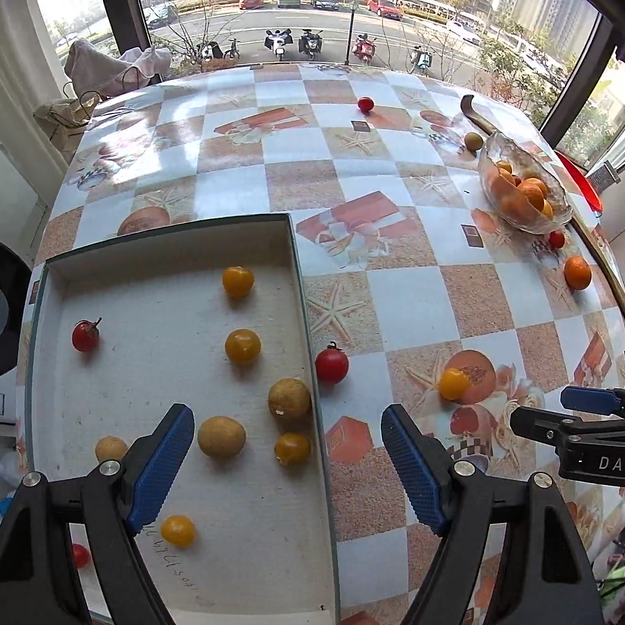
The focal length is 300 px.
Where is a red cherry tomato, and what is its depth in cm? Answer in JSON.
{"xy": [331, 361], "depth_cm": 18.0}
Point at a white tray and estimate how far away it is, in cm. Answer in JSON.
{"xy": [261, 554], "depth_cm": 15.3}
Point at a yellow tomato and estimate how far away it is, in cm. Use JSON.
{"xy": [178, 530], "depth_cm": 14.2}
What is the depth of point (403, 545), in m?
0.155
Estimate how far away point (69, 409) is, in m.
0.181
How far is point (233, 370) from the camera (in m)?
0.192
